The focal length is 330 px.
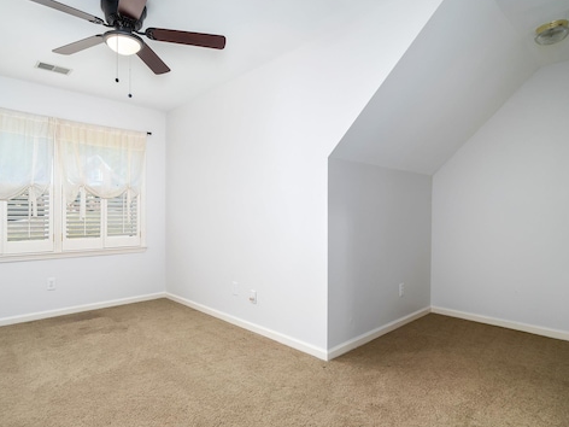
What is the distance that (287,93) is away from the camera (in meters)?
3.12

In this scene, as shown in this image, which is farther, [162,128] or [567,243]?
[162,128]

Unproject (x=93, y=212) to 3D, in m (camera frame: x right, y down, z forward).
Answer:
(-2.42, -0.01, 4.00)

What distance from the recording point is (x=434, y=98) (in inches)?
118

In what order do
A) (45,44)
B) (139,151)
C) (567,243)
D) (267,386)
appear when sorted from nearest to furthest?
(267,386), (45,44), (567,243), (139,151)

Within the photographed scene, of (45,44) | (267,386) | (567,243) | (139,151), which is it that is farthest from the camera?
(139,151)

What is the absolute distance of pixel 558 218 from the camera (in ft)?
11.8

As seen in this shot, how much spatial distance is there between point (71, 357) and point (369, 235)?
9.33 feet

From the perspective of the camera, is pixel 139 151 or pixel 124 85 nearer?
pixel 124 85

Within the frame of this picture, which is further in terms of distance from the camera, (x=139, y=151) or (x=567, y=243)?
(x=139, y=151)

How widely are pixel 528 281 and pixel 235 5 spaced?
12.7ft

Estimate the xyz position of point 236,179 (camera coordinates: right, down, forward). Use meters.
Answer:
(-0.54, -0.37, 3.62)

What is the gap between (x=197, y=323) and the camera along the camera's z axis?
3.57 meters

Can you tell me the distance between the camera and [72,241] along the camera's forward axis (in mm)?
3798

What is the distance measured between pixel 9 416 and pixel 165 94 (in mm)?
3423

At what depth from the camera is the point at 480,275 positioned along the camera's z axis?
4.04 m

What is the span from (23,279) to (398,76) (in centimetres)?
421

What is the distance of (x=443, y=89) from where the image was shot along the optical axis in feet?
9.72

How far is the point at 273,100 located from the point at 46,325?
11.0ft

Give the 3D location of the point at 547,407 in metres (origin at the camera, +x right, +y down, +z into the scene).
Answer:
(1.64, 1.22, 2.25)

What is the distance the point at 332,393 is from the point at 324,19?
8.91ft

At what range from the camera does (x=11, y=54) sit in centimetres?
289

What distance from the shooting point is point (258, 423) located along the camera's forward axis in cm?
189
